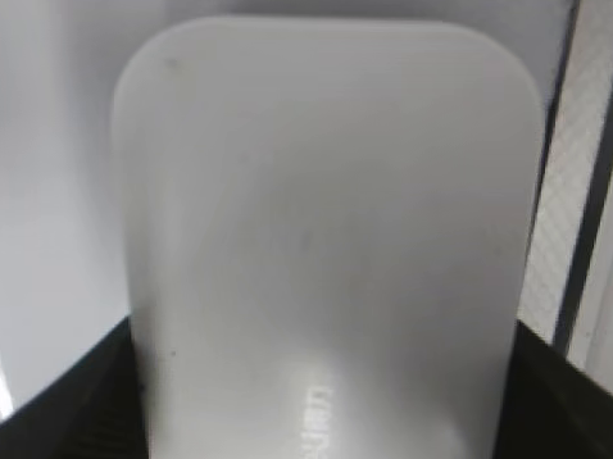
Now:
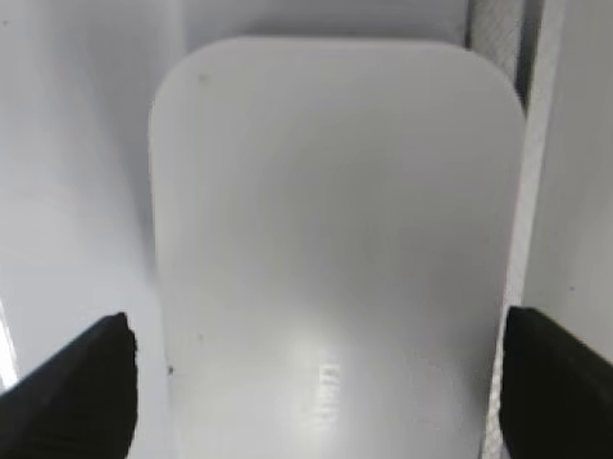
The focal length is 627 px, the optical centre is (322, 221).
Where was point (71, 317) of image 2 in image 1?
[109, 302]
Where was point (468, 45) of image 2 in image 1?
[573, 21]
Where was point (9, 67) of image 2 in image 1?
[63, 26]
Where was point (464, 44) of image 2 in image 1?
[569, 20]
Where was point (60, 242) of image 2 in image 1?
[104, 221]
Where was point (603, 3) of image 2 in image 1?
out of view
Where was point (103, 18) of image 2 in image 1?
out of view
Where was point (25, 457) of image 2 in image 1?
on the gripper
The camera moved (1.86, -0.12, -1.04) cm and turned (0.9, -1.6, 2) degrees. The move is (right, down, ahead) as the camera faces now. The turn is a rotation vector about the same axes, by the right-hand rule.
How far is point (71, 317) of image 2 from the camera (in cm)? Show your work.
Same point in image 1: (109, 302)
Lens distortion: small
With the camera's turn undone = (109, 302) rotated by (-0.9, 1.6, -2) degrees = (131, 318)
Shift in x = 131 − 71 = 60 px
Pixels from centre = 131 − 322 = -191 px
Depth = (focal length × move right − pixels from centre × move ahead) ÷ shift = (627 × 1.86 − (-191) × (-1.04)) ÷ 60 = (1166.22 − 198.64) ÷ 60 = 967.58 ÷ 60 = 16.1 cm
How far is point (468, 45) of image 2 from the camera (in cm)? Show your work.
Same point in image 1: (573, 21)
Lens distortion: small
With the camera's turn undone = (573, 21) rotated by (-0.9, 1.6, -2) degrees = (585, 21)
Shift in x = 585 − 468 = 117 px
Pixels from centre = 585 − 322 = 263 px
Depth = (focal length × move right − pixels from centre × move ahead) ÷ shift = (627 × 1.86 − 263 × (-1.04)) ÷ 117 = (1166.22 − (-273.52)) ÷ 117 = 1439.74 ÷ 117 = 12.3 cm
